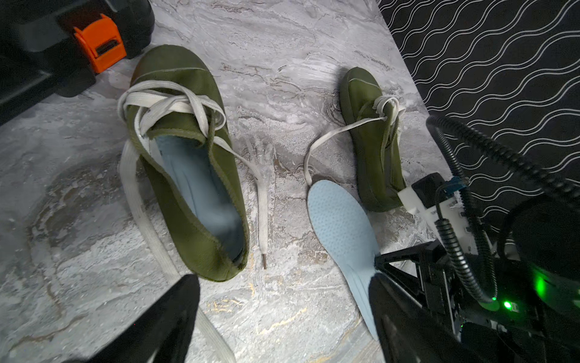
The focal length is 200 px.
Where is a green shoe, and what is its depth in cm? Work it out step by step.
Pixel: (172, 114)
Edges: (136, 68), (234, 275)
Apparent size = √((234 − 136)² + (275 − 68)²) = 229 px
Actual size ≈ 22.7 cm
Distance from the camera = focal length × actual size / apparent size = 200 × 22.7 / 229 = 19.8 cm
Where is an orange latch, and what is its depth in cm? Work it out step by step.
Pixel: (99, 38)
Edges: (84, 51), (118, 32)
Apparent size = √((118 − 84)² + (51 − 32)²) = 39 px
Actual size ≈ 3.7 cm
Distance from the camera = focal length × actual size / apparent size = 200 × 3.7 / 39 = 19.0 cm
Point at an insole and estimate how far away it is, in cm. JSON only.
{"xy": [341, 224], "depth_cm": 32.4}
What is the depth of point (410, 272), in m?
0.36
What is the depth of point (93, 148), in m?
0.22
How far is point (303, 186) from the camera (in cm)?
31.4
